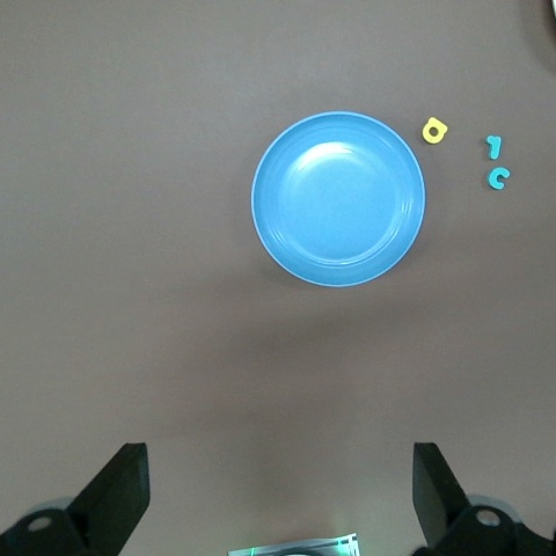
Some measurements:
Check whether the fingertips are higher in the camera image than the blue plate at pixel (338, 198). No.
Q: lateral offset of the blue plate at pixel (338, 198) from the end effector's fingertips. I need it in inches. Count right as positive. 1.7
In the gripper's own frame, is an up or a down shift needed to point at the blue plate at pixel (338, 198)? up
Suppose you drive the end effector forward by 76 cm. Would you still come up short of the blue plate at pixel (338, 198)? No.
